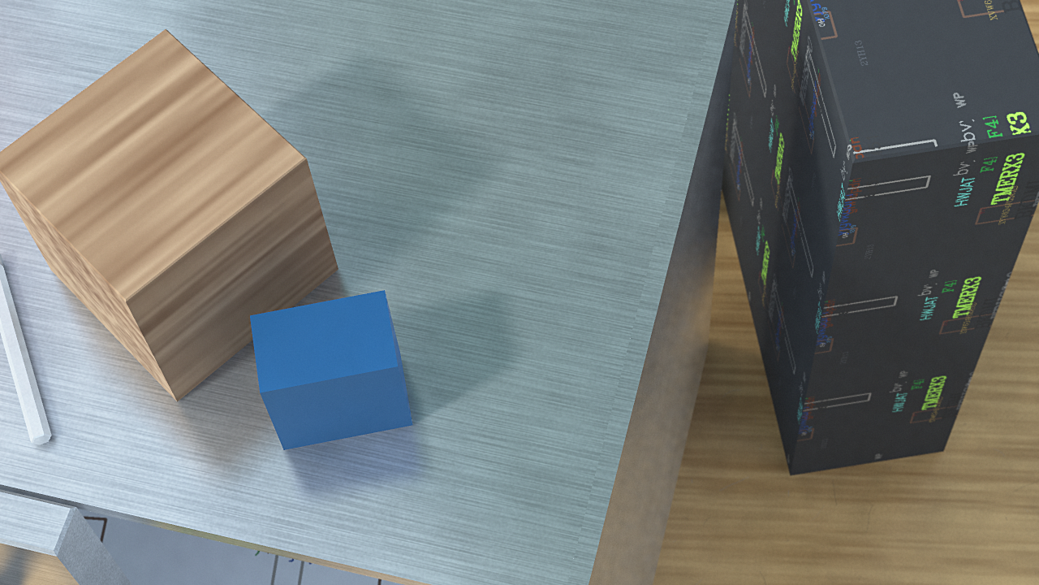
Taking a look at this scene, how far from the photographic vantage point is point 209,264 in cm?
45.2

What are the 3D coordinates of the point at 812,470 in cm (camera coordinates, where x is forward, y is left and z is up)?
(71.9, -11.6, -7.0)

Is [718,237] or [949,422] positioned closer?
[949,422]

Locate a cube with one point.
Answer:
[170, 210]

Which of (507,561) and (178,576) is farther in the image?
(178,576)

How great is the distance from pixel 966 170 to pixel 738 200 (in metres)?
0.22

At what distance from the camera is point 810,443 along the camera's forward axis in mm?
695

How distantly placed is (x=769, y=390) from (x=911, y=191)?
213 millimetres

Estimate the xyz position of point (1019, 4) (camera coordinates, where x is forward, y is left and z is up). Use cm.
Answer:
(54.1, -14.9, 8.6)

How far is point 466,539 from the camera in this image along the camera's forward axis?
0.46 m

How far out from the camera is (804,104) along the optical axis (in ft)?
1.89

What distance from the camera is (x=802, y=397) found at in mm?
664

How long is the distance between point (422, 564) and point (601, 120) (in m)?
0.14

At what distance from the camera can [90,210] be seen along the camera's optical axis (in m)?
0.45

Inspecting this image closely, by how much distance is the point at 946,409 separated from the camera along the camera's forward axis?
0.69 metres

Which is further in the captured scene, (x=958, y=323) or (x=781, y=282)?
(x=781, y=282)

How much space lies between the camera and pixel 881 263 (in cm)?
57.5

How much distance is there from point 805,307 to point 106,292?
27.1 cm
